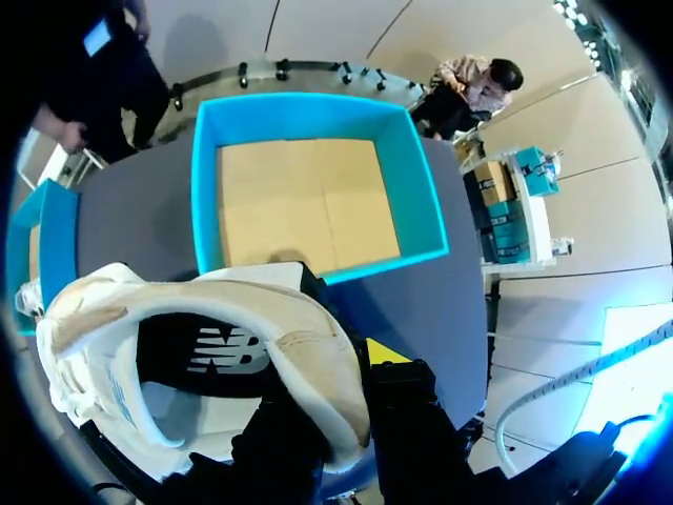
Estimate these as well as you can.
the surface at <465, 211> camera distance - 60 cm
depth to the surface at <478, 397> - 59 cm
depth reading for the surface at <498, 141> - 171 cm
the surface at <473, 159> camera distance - 189 cm
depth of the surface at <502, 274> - 171 cm
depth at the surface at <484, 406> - 60 cm
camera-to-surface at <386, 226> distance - 47 cm
